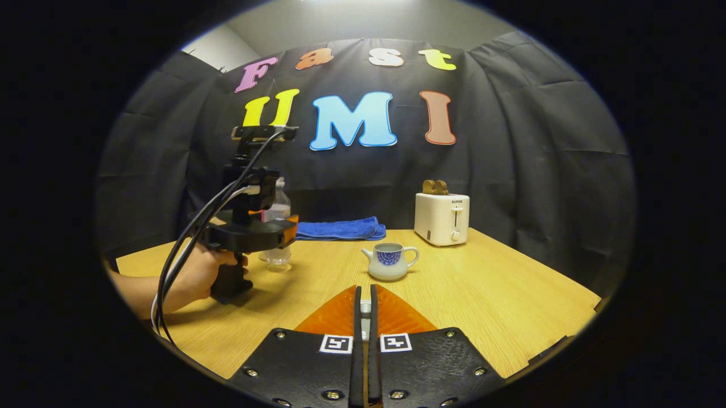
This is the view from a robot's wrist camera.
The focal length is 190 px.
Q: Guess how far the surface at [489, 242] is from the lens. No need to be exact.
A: 19 inches
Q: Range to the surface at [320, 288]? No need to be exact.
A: 12 inches
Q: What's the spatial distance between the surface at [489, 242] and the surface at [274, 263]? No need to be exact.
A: 25 inches
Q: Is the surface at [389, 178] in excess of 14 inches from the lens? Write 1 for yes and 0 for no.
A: 1
